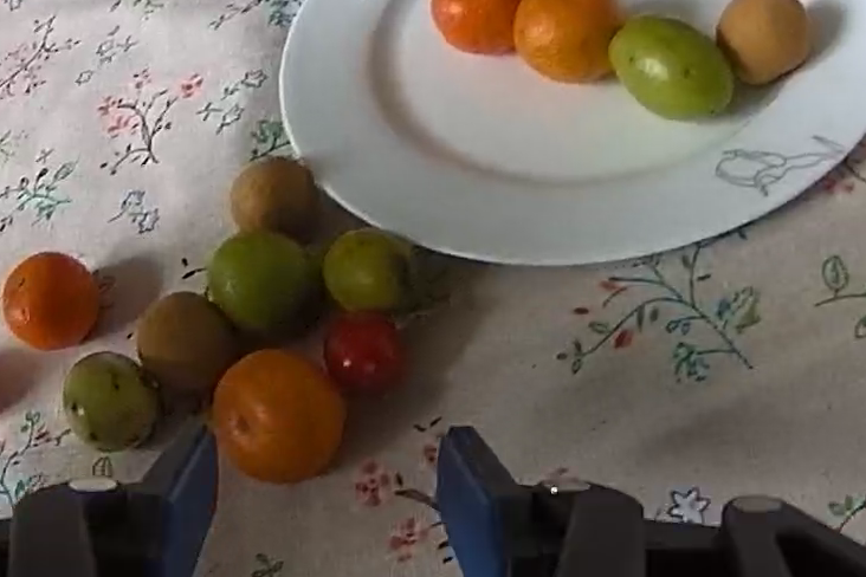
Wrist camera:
Horizontally speaking, is the kiwi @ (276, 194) between the green plum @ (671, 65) and the right edge of the image? no
Sliding the green plum straight sideways in the image until it meets the kiwi, which direction would it travel: right or left? left
